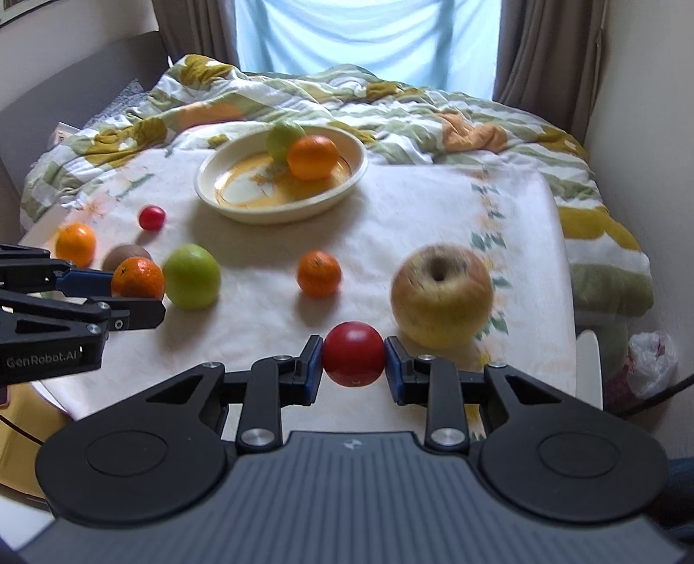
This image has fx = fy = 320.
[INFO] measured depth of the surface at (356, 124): 88.2 centimeters
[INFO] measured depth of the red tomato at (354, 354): 12.2 centimeters
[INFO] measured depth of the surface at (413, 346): 22.3 centimeters
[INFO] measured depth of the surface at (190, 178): 38.4 centimeters
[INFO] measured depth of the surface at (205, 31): 114.2 centimeters
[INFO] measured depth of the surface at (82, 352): 8.9 centimeters
